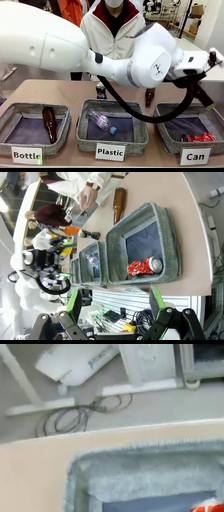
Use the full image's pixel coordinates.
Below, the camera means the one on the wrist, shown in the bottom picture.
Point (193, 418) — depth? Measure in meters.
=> About 1.464 meters.
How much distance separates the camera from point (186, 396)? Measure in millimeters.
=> Approximately 1551 millimeters.
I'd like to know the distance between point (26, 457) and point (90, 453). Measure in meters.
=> Approximately 0.182 meters.
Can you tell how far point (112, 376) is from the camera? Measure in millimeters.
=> Roughly 1765 millimeters.
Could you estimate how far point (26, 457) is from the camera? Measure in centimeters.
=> About 51.9 centimeters from the camera.
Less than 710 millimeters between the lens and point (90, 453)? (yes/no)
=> Yes
